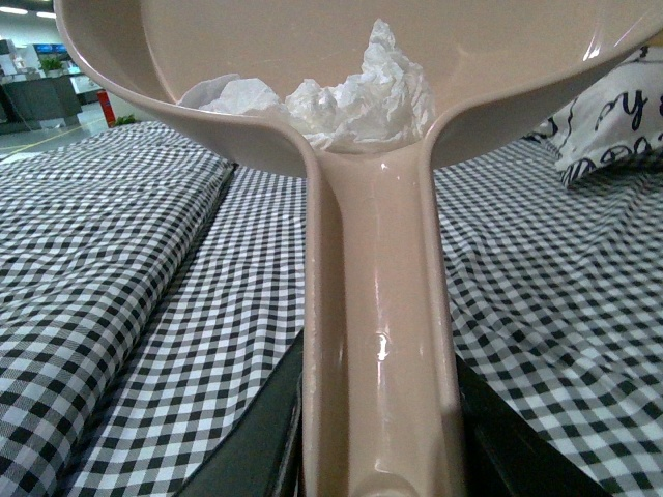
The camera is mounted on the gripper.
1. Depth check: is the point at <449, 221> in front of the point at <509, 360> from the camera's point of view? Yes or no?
No.
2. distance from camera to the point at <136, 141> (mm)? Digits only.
1259
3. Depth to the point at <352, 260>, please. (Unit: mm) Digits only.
94
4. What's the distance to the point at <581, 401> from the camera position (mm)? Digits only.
337
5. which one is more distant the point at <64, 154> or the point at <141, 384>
point at <64, 154>
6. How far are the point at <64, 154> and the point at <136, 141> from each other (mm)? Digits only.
222
